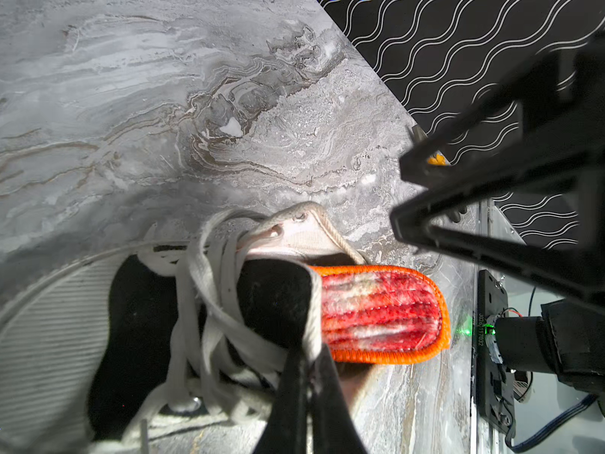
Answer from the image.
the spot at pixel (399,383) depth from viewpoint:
25.9 cm
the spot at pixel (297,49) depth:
31.9 cm
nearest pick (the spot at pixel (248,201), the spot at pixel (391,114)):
the spot at pixel (248,201)
